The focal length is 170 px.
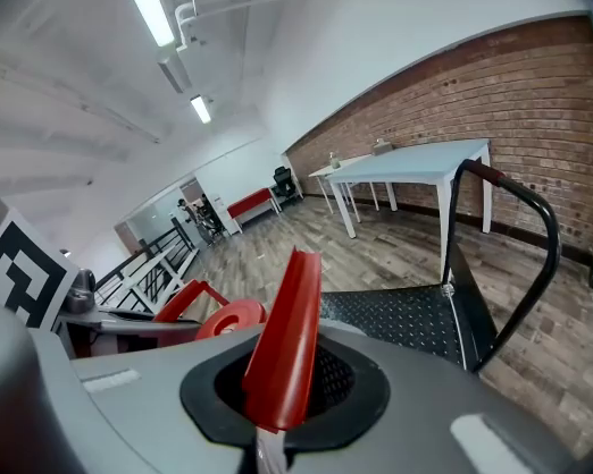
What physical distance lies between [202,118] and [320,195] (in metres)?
3.201

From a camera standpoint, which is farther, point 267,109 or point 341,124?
point 267,109

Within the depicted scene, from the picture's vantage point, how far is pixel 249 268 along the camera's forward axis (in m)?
2.313

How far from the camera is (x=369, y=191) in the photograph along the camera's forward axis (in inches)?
90.67

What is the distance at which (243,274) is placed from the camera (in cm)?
220.6

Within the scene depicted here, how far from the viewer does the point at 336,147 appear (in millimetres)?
2481

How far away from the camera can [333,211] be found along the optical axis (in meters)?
2.821

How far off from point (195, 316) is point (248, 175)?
3863mm

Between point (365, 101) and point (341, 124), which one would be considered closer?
point (365, 101)

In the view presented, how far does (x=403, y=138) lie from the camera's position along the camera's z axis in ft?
4.557

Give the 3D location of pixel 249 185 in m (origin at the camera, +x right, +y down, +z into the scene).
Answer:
(-1.313, -1.451, 4.571)

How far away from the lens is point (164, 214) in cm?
458.4

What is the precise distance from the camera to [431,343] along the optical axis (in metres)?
0.547

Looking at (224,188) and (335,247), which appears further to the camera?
(224,188)

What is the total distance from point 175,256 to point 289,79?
4353mm

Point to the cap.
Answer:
[227,319]

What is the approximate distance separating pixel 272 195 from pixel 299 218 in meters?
1.413

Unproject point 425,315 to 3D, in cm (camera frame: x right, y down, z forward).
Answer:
(61.6, 37.4, 66.3)
